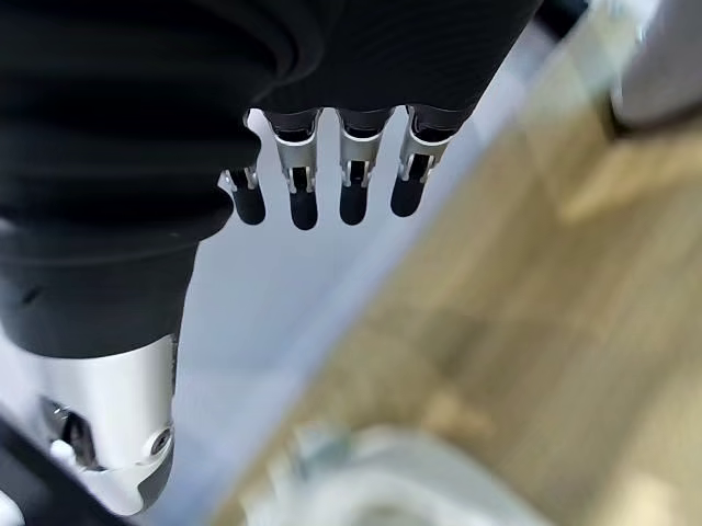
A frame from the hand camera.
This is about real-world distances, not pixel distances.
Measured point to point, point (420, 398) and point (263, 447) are 6 cm apart.
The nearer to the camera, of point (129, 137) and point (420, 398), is point (129, 137).
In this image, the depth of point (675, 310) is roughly 10 cm.
